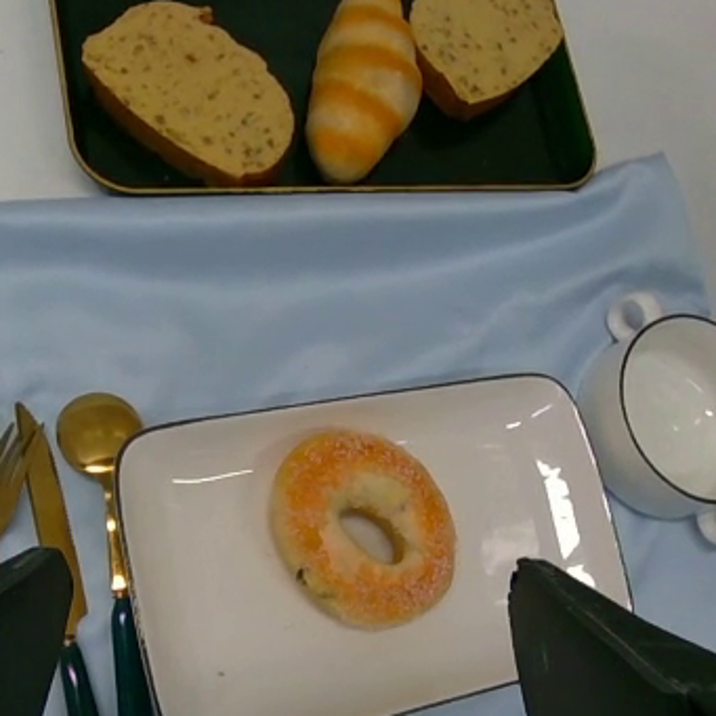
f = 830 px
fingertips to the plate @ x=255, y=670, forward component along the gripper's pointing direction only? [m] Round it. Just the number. 0.09
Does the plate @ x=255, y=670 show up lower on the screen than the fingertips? yes
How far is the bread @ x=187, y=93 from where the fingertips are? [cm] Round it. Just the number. 36
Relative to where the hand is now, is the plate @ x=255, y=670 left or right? left
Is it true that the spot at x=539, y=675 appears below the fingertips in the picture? yes
